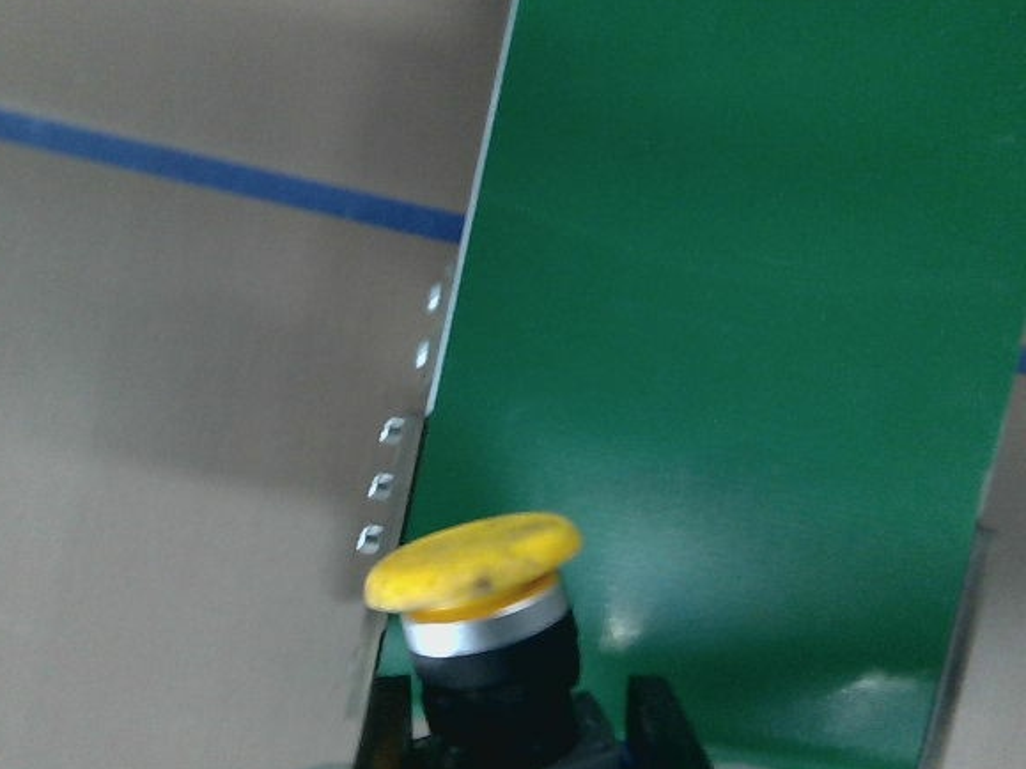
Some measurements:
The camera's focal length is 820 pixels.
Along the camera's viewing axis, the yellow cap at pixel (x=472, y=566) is 13.9 cm out.
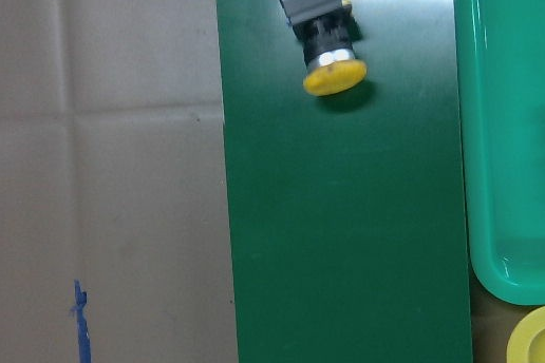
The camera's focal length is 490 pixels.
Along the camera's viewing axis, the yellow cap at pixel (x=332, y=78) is 28.3 cm out.
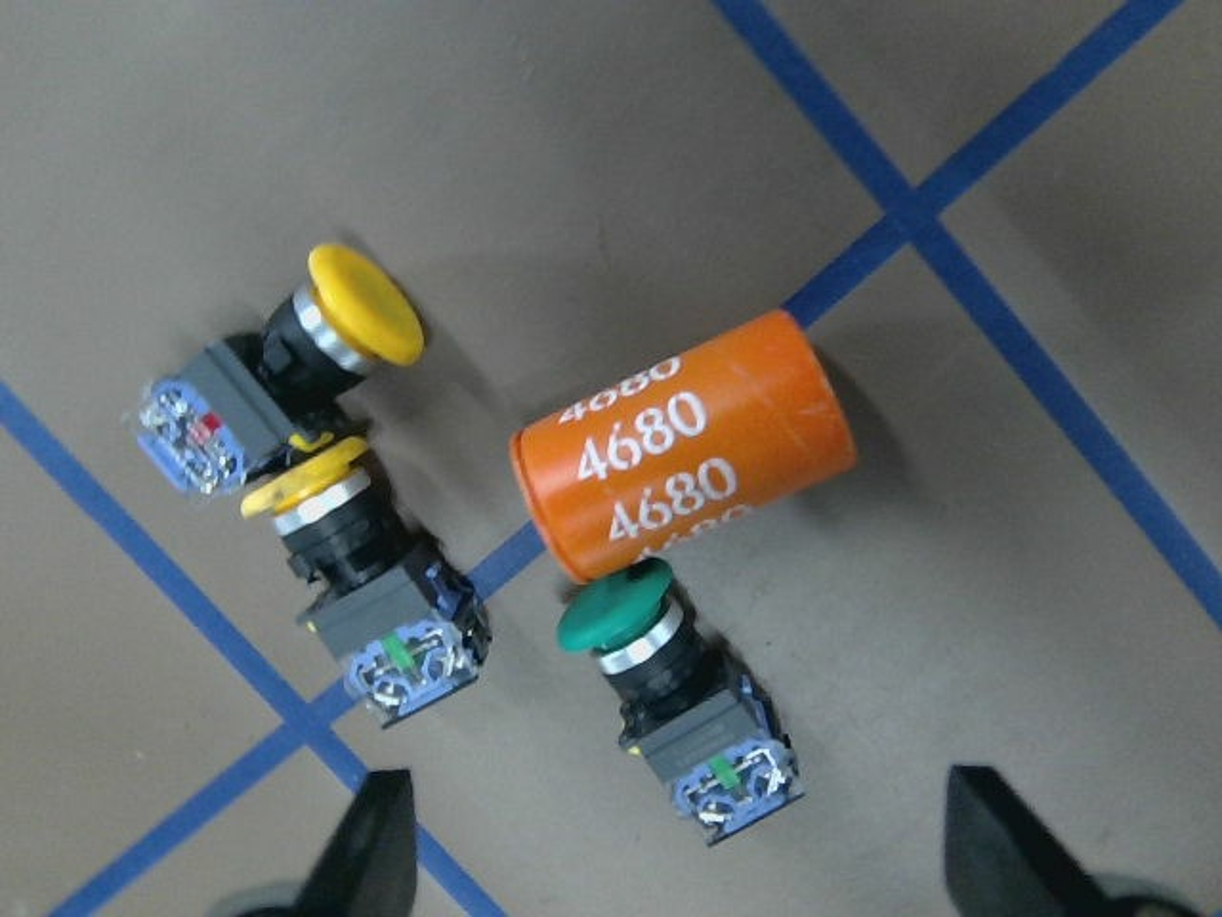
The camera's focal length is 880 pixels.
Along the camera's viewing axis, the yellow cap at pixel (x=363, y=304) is 22.8 cm out.
